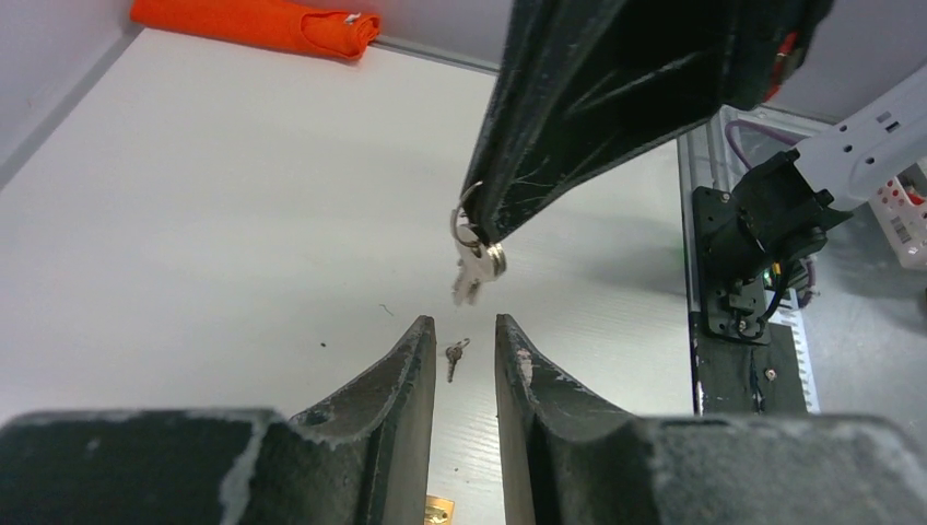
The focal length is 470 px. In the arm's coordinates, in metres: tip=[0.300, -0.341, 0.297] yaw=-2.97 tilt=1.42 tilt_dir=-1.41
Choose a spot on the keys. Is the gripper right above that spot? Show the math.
Keys: pixel (478, 260)
Where the gripper would land: (437, 460)
Gap right in the picture ≈ 0.002 m
Gap up in the picture ≈ 0.012 m
Picture right, in the arm's axes = (cos(yaw), sin(yaw)) = (cos(-2.97), sin(-2.97)) = (-0.985, -0.171)
Picture up, in the arm's axes = (-sin(yaw), cos(yaw)) = (0.171, -0.985)
Move = gap right × picture right + gap up × picture up = 0.002 × (-0.985, -0.171) + 0.012 × (0.171, -0.985) = (0.000, -0.012) m
New position = tip + move = (0.300, -0.341) + (0.000, -0.012) = (0.300, -0.353) m
Distance to move = √(0.000² + (-0.012)²) = 0.012 m
Lined up (within 0.02 m)? 0.012 < 0.02, so yes
